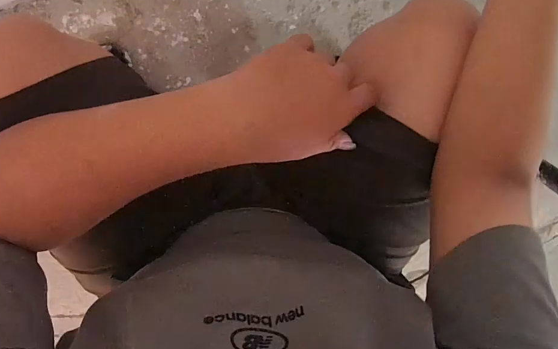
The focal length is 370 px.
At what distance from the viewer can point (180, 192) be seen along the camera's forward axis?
1.352 feet

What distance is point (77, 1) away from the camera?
1.741 feet

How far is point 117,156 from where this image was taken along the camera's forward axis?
21.1 cm

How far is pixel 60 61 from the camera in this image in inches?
9.21
